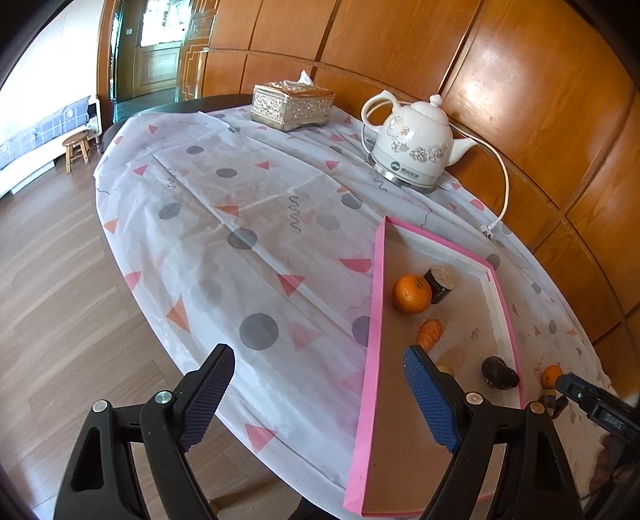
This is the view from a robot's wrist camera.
Input: please estimate depth for the spot at pixel (255,472)
Round it. Don't use digits.
Output: fifty-three centimetres
Input: What depth would a depth sensor at the camera report for the spot at pixel (339,80)? Round it. Don't use digits.
Output: fifty-three centimetres
Input: Could you estimate how far the spot at pixel (385,454) is from the camera? Round it. Don't use digits.
Output: fifteen centimetres
Input: Could you work out the distance between the spot at pixel (468,339) and the spot at pixel (184,285)? Round it. Don't use digits.
Output: thirty centimetres
Input: What's nearer the camera in this picture, the spot at pixel (184,285) or the spot at pixel (306,199)?
Output: the spot at pixel (184,285)
Input: How far into the scene is the spot at pixel (468,339), counting from the camera? Round it. Don't use digits.
Output: twenty-four centimetres
Input: What's the distance to the spot at pixel (477,196) from the camera position? Round it. Don't use digits.
Output: forty-seven centimetres
